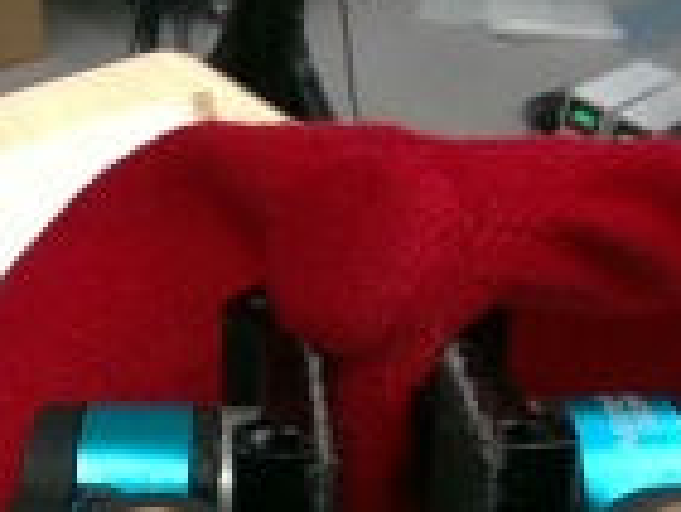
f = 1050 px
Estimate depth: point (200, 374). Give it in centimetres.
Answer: 11.9 cm
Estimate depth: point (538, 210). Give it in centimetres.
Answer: 10.3 cm
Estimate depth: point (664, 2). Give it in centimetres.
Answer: 260.4 cm
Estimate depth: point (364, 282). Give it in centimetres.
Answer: 9.1 cm
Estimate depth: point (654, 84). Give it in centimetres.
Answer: 188.1 cm
